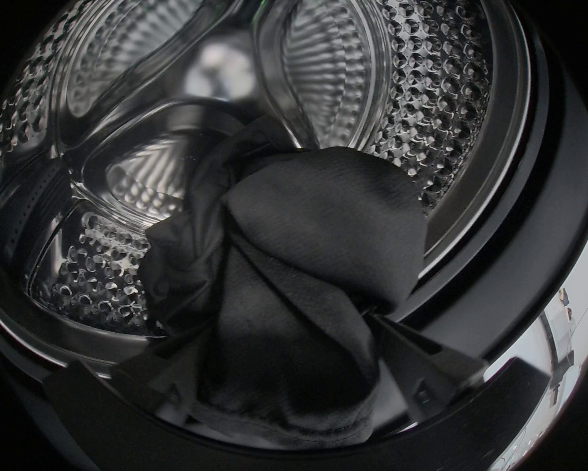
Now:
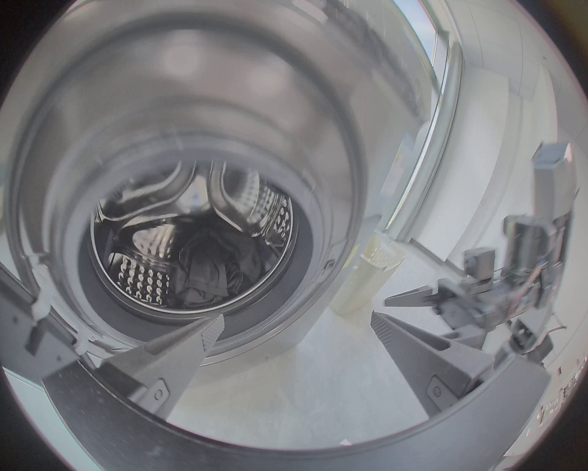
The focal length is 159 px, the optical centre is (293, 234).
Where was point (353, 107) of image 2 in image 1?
out of view
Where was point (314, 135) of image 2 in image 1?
out of view
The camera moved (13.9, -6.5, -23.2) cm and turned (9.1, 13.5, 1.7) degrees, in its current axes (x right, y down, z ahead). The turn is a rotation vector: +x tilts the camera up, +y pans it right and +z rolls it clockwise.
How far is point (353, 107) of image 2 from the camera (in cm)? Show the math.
Same point in image 1: out of view, so can't triangulate
Depth by eye ≈ 11.3 cm
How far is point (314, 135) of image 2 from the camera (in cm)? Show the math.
Same point in image 1: out of view, so can't triangulate
Depth by eye ≈ 11.9 cm
